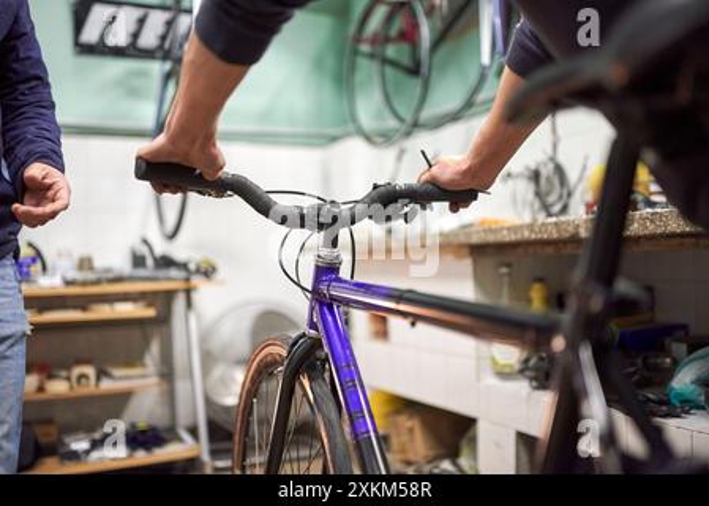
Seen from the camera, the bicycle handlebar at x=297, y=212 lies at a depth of 4.5 feet.
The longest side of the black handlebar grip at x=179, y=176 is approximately 0.4 feet.
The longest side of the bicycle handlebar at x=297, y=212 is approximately 1.6 feet.
